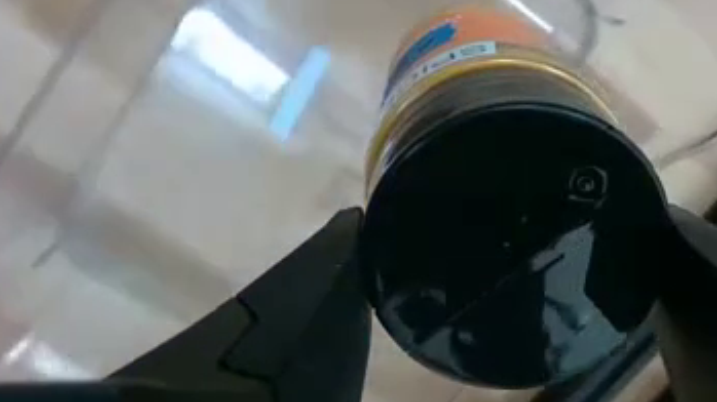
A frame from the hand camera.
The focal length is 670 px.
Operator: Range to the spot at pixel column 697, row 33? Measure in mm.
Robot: 272 millimeters.
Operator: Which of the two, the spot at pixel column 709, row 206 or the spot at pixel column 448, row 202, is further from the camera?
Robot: The spot at pixel column 709, row 206.
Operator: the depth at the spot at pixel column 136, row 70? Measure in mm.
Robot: 284 millimeters.
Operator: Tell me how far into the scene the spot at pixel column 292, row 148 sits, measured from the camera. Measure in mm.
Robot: 295 millimeters.
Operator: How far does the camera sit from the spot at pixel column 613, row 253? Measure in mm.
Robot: 93 millimeters.
